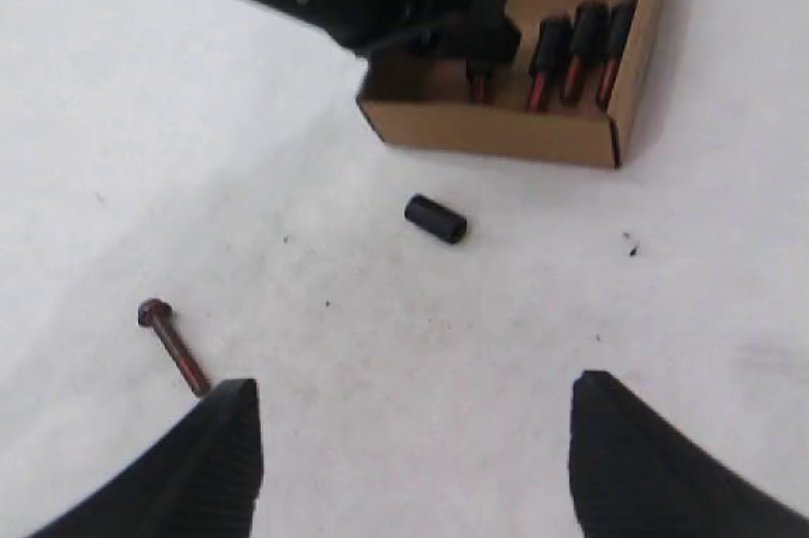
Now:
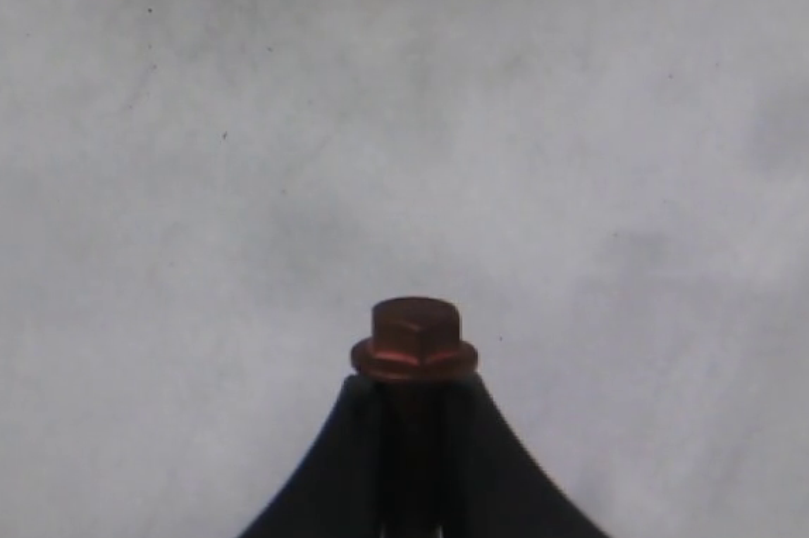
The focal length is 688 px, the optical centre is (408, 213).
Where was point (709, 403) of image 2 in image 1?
out of view
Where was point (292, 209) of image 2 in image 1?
out of view
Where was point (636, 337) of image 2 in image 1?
out of view
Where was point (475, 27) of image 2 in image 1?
[536, 467]
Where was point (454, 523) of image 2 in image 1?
on the gripper
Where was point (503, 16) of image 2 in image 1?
[555, 458]
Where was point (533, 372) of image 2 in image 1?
out of view
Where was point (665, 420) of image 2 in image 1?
out of view
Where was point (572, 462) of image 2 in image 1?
out of view
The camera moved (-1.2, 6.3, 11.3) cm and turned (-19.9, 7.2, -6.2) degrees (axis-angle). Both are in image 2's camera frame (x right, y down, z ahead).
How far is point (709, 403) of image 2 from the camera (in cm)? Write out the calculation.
In image 1: out of view, so can't triangulate
Estimated depth: about 19.7 cm
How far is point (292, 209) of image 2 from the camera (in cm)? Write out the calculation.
In image 1: out of view, so can't triangulate
Estimated depth: about 22.0 cm
